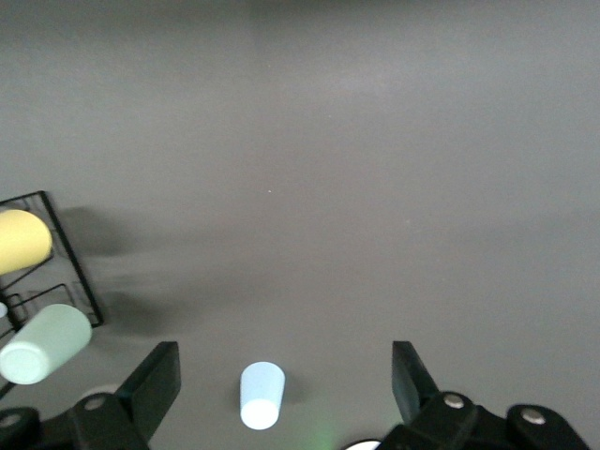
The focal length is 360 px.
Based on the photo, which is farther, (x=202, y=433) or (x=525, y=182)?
(x=202, y=433)

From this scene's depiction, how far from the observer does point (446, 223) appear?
22.56 inches

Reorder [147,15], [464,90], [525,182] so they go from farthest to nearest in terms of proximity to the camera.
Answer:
1. [525,182]
2. [464,90]
3. [147,15]

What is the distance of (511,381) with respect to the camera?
26.11 inches

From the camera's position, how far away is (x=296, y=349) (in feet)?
2.025

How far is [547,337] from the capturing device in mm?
642

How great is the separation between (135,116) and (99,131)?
55 mm

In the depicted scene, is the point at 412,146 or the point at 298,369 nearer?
the point at 412,146

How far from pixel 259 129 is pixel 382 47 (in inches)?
8.05

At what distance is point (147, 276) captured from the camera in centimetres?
56.6

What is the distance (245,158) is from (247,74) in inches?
4.53

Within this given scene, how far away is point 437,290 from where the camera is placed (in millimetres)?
604

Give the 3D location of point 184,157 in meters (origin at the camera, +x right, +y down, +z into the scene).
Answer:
(-0.170, -0.099, 0.522)

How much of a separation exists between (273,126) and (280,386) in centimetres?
41.6

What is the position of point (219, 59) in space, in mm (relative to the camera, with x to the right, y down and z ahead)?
(-112, -227, 490)

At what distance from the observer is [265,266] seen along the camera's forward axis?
22.59 inches

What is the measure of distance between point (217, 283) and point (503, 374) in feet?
1.774

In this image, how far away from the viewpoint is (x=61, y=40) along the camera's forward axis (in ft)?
1.550

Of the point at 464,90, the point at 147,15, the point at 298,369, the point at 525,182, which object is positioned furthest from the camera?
the point at 298,369

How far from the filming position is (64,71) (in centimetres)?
48.2

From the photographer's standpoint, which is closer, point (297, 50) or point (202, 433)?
point (297, 50)

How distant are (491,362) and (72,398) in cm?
73.9

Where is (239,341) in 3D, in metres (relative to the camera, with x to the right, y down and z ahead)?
(-0.105, 0.193, 0.607)
